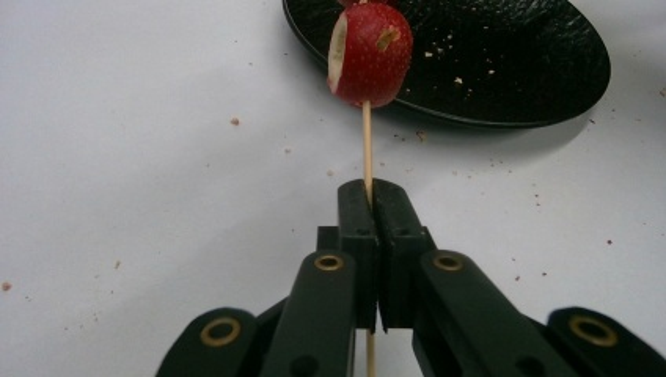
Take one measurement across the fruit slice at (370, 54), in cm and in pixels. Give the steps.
Actual size ≈ 2.4 cm
Endpoints: (329, 46), (408, 62)
Apparent size = √((408 − 329)² + (62 − 46)²) = 81 px
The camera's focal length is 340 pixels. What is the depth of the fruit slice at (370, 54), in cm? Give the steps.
Depth = focal length × actual size ÷ apparent size = 340 × 2.4 ÷ 81 = 10.1 cm
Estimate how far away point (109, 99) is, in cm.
17.2
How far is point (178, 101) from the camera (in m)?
0.177
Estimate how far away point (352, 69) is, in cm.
9.7
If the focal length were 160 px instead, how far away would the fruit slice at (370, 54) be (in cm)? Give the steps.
Depth = focal length × actual size ÷ apparent size = 160 × 2.4 ÷ 81 = 4.7 cm
